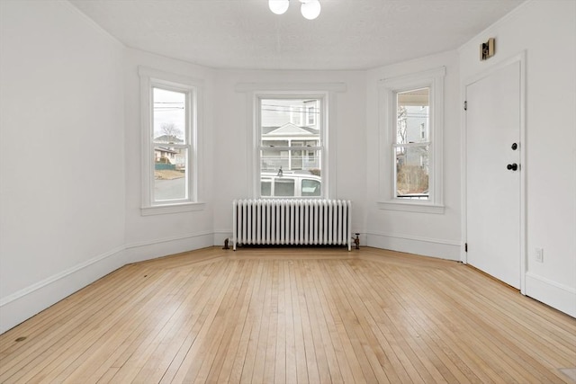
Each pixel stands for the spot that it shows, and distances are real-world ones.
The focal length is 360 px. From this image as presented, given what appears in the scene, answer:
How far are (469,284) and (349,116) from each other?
9.21 feet

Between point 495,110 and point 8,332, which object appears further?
point 495,110

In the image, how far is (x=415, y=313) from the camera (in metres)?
2.72

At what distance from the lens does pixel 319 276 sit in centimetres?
375

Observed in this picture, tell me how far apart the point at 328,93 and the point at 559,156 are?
3.09 m

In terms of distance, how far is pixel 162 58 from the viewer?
458 cm

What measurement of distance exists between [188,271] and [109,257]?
0.87m

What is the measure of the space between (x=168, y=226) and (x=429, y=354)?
3603 millimetres

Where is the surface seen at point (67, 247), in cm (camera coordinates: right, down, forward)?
(-196, 50, 316)

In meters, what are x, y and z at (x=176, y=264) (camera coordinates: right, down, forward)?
(-1.32, 0.86, 4.21)

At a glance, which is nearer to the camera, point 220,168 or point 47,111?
point 47,111

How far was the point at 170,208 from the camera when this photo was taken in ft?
15.4

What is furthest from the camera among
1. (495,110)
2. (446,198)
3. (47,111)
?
(446,198)

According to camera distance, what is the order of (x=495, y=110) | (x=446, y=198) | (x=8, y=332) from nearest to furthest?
(x=8, y=332) → (x=495, y=110) → (x=446, y=198)

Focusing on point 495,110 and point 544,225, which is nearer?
point 544,225

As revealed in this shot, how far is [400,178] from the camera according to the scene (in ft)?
16.6

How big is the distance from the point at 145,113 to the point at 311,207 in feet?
8.13

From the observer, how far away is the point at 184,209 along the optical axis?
4867mm

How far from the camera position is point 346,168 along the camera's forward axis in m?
5.25

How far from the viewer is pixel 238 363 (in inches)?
78.4

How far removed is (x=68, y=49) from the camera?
3.16m

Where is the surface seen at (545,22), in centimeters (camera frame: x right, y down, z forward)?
(212, -140, 292)

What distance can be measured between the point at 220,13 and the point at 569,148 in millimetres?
3170
